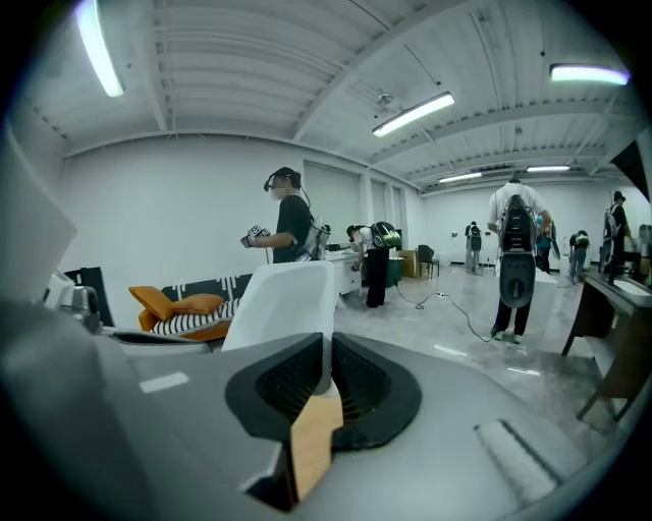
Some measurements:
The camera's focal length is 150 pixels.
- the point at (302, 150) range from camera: 2.32 m
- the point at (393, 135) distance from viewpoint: 2.19 m
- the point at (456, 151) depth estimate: 2.31 m
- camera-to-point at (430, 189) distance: 4.28 m
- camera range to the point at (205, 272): 1.64 m
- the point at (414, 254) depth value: 3.36 m
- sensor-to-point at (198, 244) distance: 1.58 m
